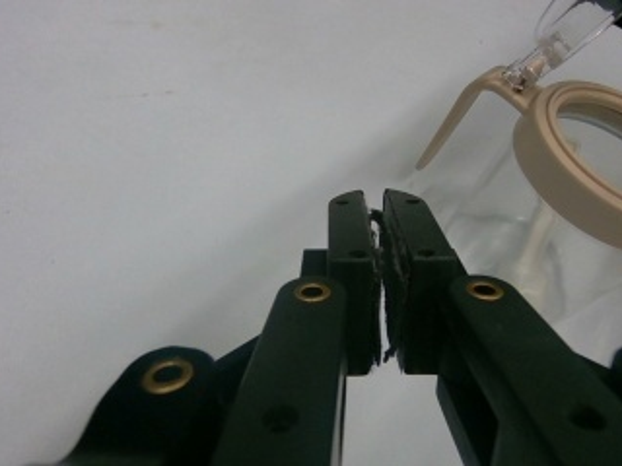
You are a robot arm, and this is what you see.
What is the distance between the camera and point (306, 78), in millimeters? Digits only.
292
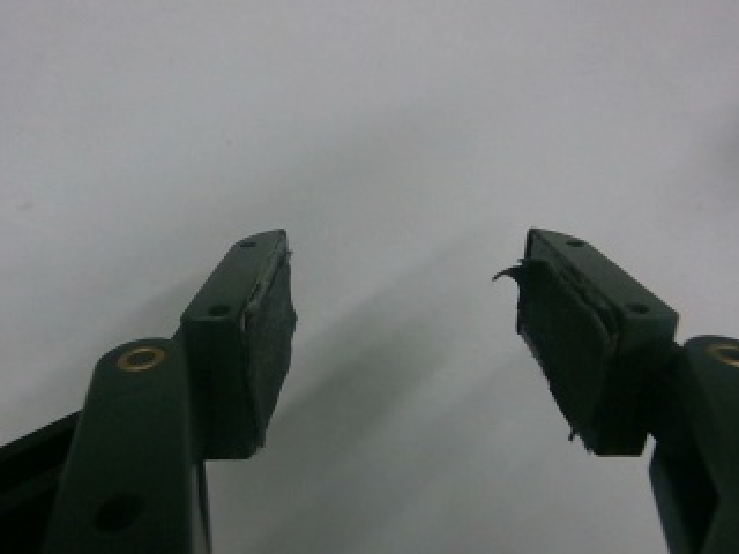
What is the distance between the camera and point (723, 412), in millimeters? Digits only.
61
